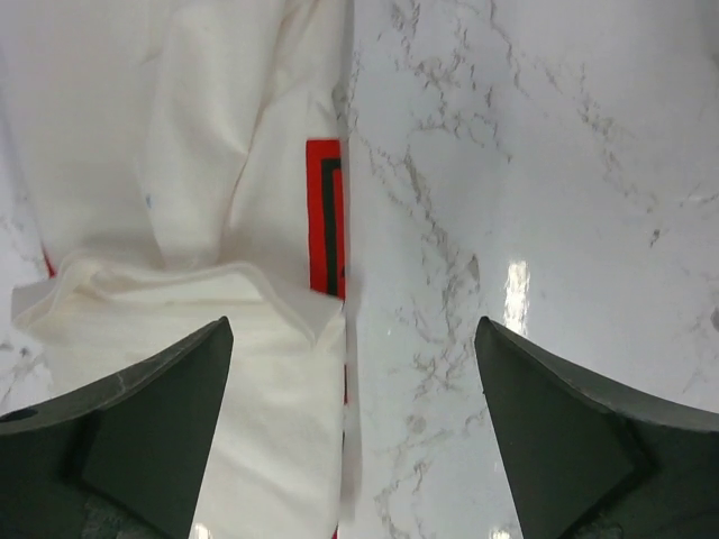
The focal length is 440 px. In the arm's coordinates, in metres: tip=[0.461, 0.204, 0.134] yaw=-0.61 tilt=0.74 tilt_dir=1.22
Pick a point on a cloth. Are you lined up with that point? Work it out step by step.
Cloth: at (173, 124)
Going straight down, the gripper lands at: (398, 276)
Gap right in the picture ≈ -0.138 m
Gap up in the picture ≈ 0.093 m
Picture right, in the arm's axes = (cos(yaw), sin(yaw)) = (cos(-0.61), sin(-0.61)) = (0.820, -0.573)
Picture up, in the arm's axes = (-sin(yaw), cos(yaw)) = (0.573, 0.820)
Move = gap right · picture right + gap up · picture up = -0.138 · (0.820, -0.573) + 0.093 · (0.573, 0.820) = (-0.060, 0.155) m
Goal = tip + move = (0.461, 0.204) + (-0.060, 0.155) = (0.401, 0.359) m
Length of the move = √((-0.060)² + 0.155²) = 0.166 m
Lined up (within 0.02 m)? 0.166 ≥ 0.02, so no
